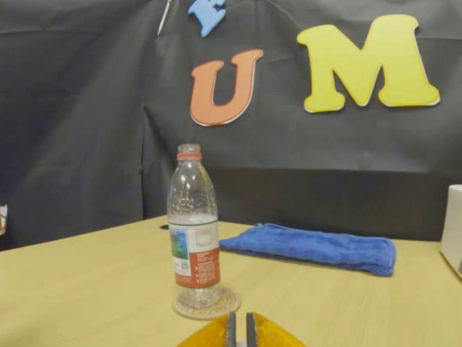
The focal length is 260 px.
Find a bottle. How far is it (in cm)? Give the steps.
Location: (193, 202)
Edges: (169, 229), (216, 224)
Apparent size = sqrt((216 - 169)^2 + (229 - 224)^2) = 47 px
Real size ≈ 5.6 cm
Depth = focal length * real size / apparent size = 260 * 5.6 / 47 = 31.0 cm
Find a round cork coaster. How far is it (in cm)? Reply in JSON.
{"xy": [226, 304], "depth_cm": 32.3}
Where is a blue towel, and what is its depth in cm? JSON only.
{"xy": [352, 252], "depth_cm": 44.9}
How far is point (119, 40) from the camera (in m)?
0.953
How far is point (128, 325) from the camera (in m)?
0.264
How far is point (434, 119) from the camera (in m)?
0.456
